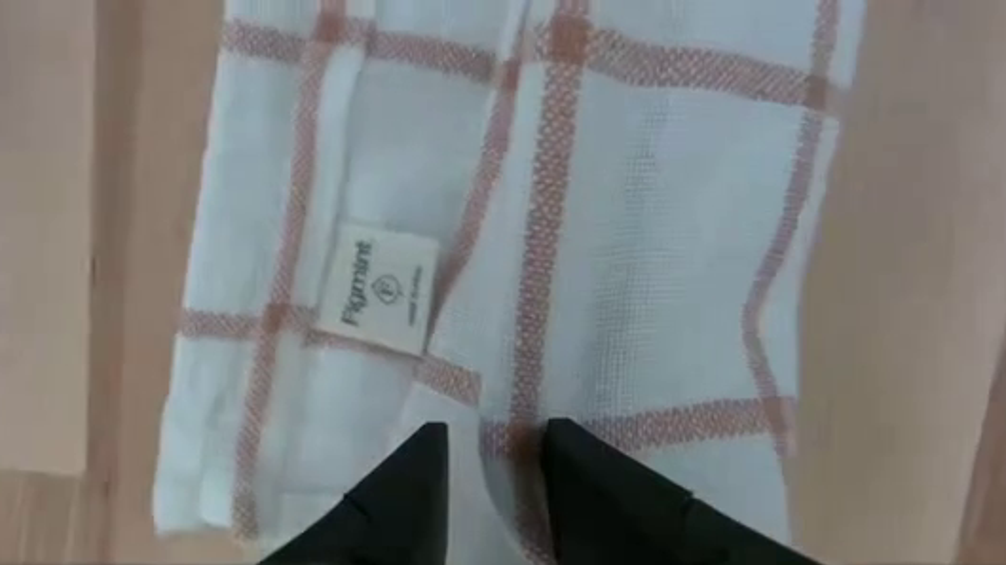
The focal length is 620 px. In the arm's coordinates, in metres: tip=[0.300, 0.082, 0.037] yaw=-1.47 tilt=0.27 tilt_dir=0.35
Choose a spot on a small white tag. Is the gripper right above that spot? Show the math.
Small white tag: at (376, 302)
Where the gripper would land: (504, 454)
Error right in the image ≈ -0.026 m
Error up in the image ≈ 0.027 m
Image right, in the arm's axes = (cos(yaw), sin(yaw)) = (cos(-1.47), sin(-1.47)) = (0.101, -0.995)
Image up, in the arm's axes = (-sin(yaw), cos(yaw)) = (0.995, 0.101)
Move = error right × image right + error up × image up = -0.026 × (0.101, -0.995) + 0.027 × (0.995, 0.101) = (0.024, 0.029) m
New position = tip + move = (0.300, 0.082) + (0.024, 0.029) = (0.324, 0.111) m
Distance to move = √(0.024² + 0.029²) = 0.038 m
Lined up (within 0.02 m)? 0.038 ≥ 0.02, so no
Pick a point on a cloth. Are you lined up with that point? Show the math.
Cloth: at (587, 139)
Where the gripper would land: (504, 454)
Error right in the image ≈ 0.015 m
Error up in the image ≈ 0.056 m
Image right, in the arm's axes = (cos(yaw), sin(yaw)) = (cos(-1.47), sin(-1.47)) = (0.101, -0.995)
Image up, in the arm's axes = (-sin(yaw), cos(yaw)) = (0.995, 0.101)
Move = error right × image right + error up × image up = 0.015 × (0.101, -0.995) + 0.056 × (0.995, 0.101) = (0.057, -0.009) m
New position = tip + move = (0.300, 0.082) + (0.057, -0.009) = (0.357, 0.073) m
Distance to move = √(0.057² + (-0.009)²) = 0.058 m
Lined up (within 0.02 m)? 0.058 ≥ 0.02, so no
